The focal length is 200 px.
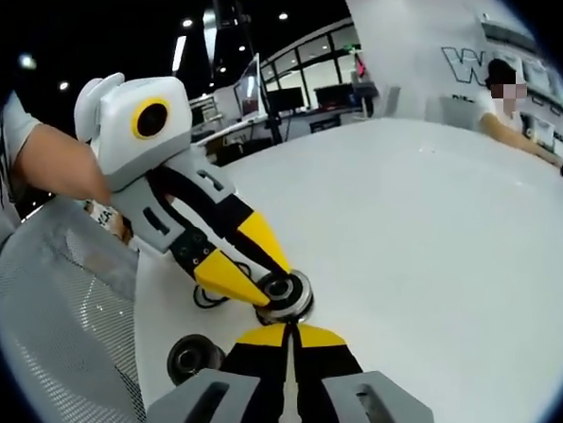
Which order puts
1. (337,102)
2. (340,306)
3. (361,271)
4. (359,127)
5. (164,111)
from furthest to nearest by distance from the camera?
(337,102) > (359,127) > (361,271) > (340,306) > (164,111)

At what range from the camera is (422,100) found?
1281mm

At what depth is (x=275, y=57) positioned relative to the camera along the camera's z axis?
317.5 cm

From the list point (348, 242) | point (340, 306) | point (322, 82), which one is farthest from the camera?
point (322, 82)

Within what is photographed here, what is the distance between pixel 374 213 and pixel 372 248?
0.055 metres

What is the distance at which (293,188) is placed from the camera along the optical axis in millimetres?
302

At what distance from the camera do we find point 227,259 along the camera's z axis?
0.373ft

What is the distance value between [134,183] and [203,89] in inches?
177.29

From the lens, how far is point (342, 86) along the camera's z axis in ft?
7.393

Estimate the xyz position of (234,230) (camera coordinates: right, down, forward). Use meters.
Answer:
(-0.031, 0.012, 0.129)

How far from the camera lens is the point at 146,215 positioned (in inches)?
4.39

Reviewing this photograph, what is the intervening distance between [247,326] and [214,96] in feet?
14.800

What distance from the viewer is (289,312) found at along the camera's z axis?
0.111 metres

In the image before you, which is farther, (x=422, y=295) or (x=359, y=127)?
(x=359, y=127)

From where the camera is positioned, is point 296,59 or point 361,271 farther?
point 296,59

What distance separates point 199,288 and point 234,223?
3.52 inches

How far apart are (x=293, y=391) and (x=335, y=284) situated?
0.271ft

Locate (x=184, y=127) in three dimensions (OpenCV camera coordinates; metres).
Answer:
(-0.067, -0.059, 0.119)

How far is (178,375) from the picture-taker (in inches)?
3.18

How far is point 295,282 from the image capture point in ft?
0.414

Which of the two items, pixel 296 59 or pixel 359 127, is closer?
pixel 359 127

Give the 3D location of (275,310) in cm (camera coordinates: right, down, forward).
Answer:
(-0.4, 6.2, 11.4)

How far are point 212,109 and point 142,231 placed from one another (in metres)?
4.337
